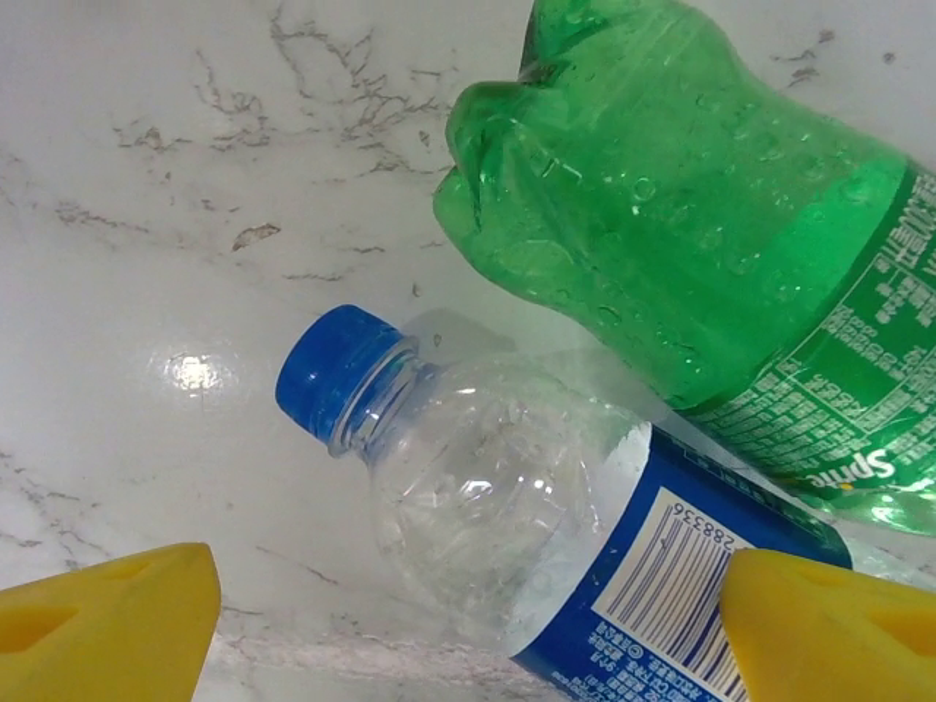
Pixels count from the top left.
Assuming camera axes x forward, y right, z up, what's the position vector of the green bottle with respect to the gripper fingertips, in mm?
(-1, 35, 53)

